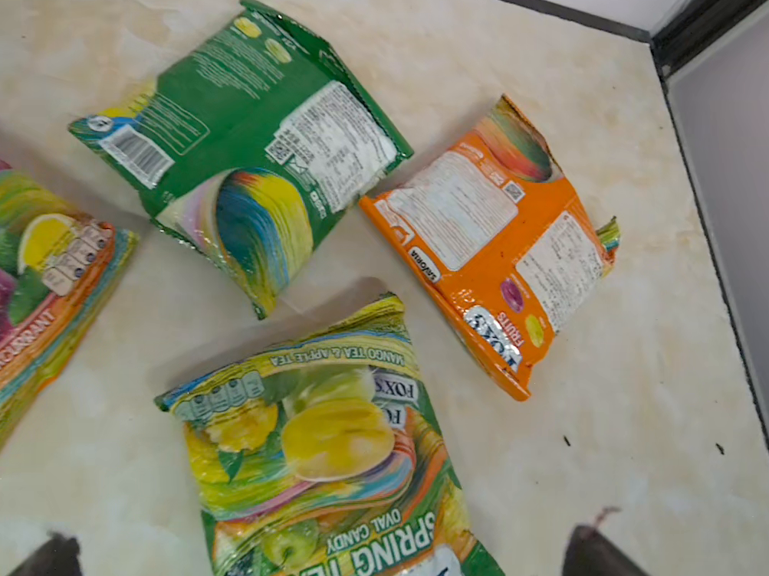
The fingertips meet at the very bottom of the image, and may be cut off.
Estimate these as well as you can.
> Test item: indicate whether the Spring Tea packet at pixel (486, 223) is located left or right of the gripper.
Right.
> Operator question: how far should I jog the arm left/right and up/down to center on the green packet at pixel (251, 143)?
Left: 4.1 centimetres, up: 2.1 centimetres.
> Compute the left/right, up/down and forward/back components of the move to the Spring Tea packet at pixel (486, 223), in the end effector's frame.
Right: 9.4 centimetres, down: 2.3 centimetres, forward: 22.1 centimetres.
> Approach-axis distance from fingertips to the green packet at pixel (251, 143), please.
21.4 centimetres.
